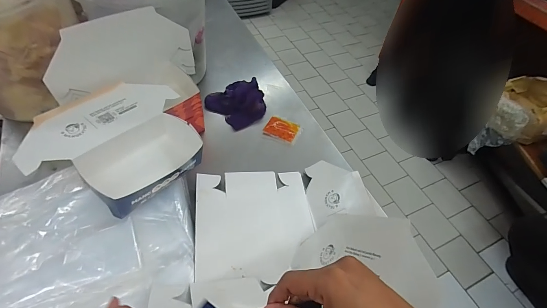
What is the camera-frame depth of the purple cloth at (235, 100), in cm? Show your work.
Edge pixels: (205, 108), (257, 82)
Physical span parallel to the image plane ≈ 15.4 cm
Span in the image = √((257 - 205)² + (108 - 82)²) = 58 px
Focal length ≈ 290 px
Depth = focal length · physical span / span in the image = 290 · 15.4 / 58 = 77.0 cm
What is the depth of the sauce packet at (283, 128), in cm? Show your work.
Edge pixels: (266, 123), (297, 135)
Physical span parallel to the image plane ≈ 8.2 cm
Span in the image = √((297 - 266)² + (135 - 123)²) = 33 px
Depth = focal length · physical span / span in the image = 290 · 8.2 / 33 = 72.1 cm
